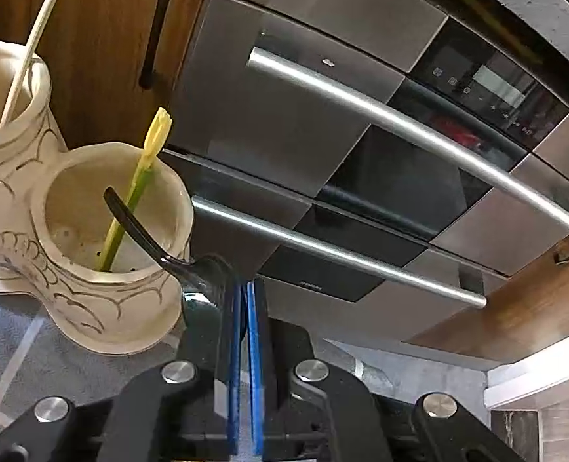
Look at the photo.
The picture puts the shorter pot at [114, 310] at a depth of 18.4 cm.
The z-distance from the camera to the steel oven at [343, 134] is 42.3 cm.
As for the spot at pixel [530, 149] and the yellow-green utensil at [140, 173], the farther away is the spot at pixel [530, 149].
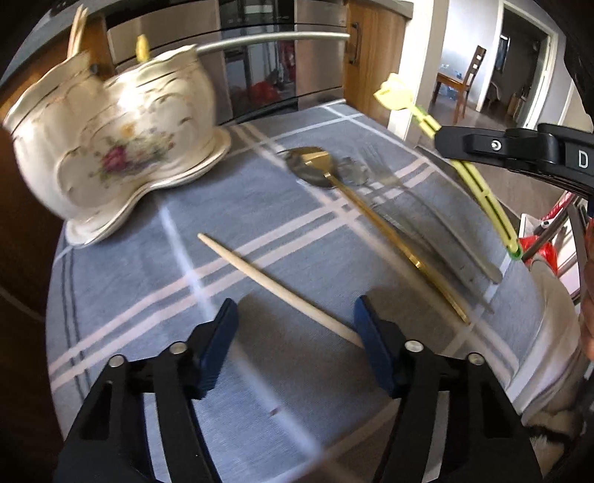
The picture puts the gold spoon at [356, 200] at a depth of 16.9 cm.
The z-distance from the camera to the cream floral two-pot holder at [114, 150] is 10.9 cm.
As for the small silver spoon at [352, 172] and the grey plaid cloth at [260, 371], the farther away is the small silver spoon.
